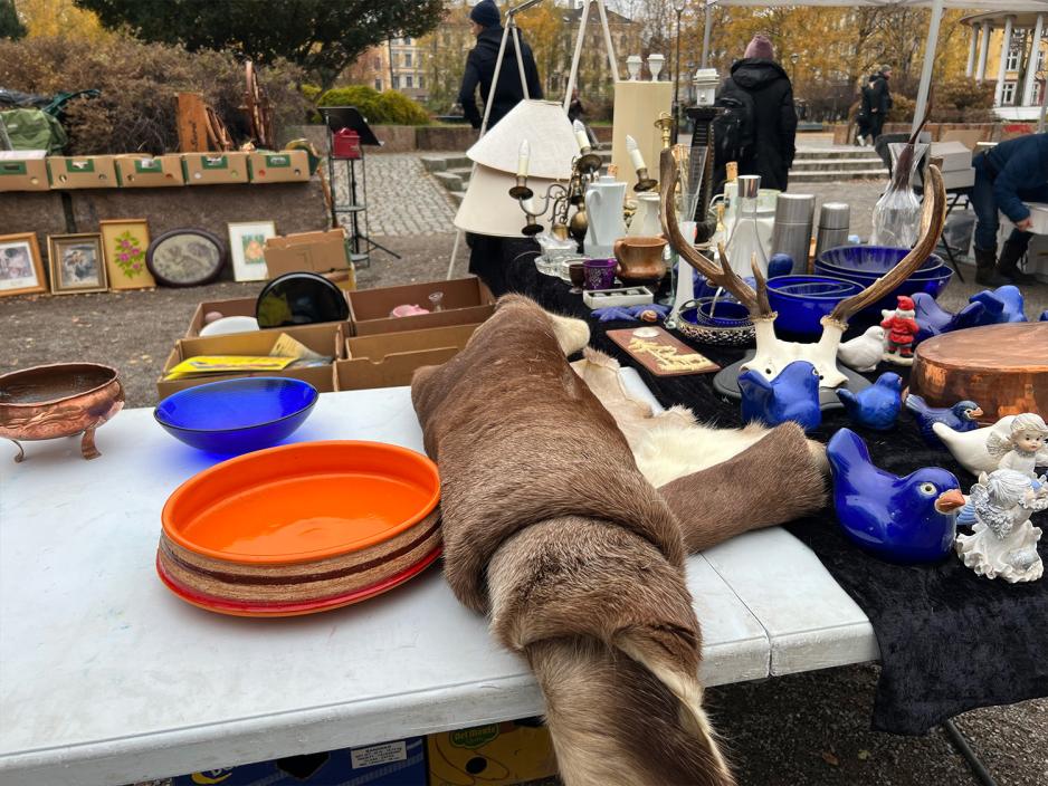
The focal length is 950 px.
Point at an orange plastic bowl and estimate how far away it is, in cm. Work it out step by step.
Position in the image: (303, 504)
Opposite edges: (164, 521), (439, 483)
Size in the image = √((439 − 164)² + (521 − 483)²) = 278 px
Physical size ≈ 32.8 cm
Depth = focal length × physical size / size in the image = 950 × 32.8 / 278 = 112.1 cm
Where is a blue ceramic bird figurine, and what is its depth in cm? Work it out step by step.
Position in the image: (893, 505)
Opposite edges: (826, 456), (952, 545)
Size in the image = √((952 − 826)² + (545 − 456)²) = 154 px
Physical size ≈ 16.7 cm
Depth = focal length × physical size / size in the image = 950 × 16.7 / 154 = 103.0 cm
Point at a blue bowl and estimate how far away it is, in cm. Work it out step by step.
Position in the image: (237, 413)
Opposite edges: (158, 422), (315, 403)
Size in the image = √((315 − 158)² + (422 − 403)²) = 158 px
Physical size ≈ 22.8 cm
Depth = focal length × physical size / size in the image = 950 × 22.8 / 158 = 137.1 cm
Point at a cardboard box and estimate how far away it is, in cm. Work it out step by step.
Position in the image: (259, 346)
Opposite edges: (165, 364), (344, 346)
Size in the image = √((344 − 165)² + (364 − 346)²) = 180 px
Physical size ≈ 39.0 cm
Depth = focal length × physical size / size in the image = 950 × 39.0 / 180 = 205.8 cm
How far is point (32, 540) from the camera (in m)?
1.13
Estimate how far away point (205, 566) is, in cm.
97.1
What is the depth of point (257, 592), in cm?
96.0
